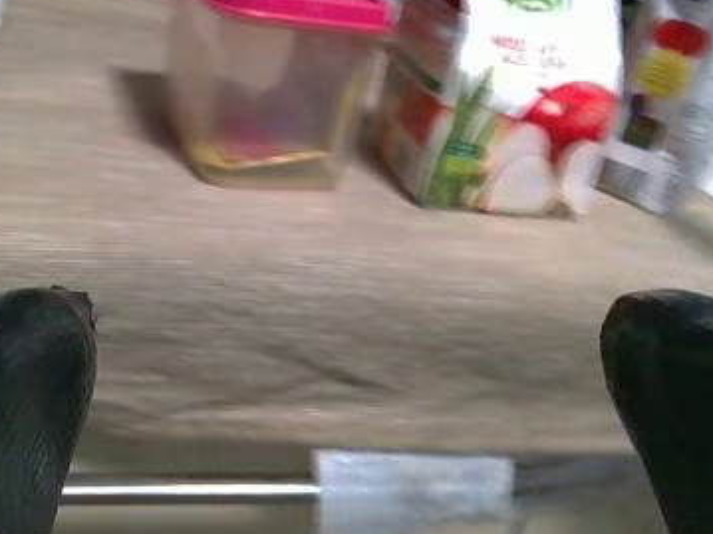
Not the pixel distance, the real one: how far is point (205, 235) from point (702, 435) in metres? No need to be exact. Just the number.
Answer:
0.17
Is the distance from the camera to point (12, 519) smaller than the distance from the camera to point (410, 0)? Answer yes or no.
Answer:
yes
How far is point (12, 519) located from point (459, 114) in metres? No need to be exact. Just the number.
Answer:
0.22
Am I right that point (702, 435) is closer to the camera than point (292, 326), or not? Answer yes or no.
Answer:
yes
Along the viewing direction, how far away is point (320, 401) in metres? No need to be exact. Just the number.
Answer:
0.25
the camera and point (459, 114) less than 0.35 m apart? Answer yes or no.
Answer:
yes
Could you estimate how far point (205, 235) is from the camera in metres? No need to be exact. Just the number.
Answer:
0.23
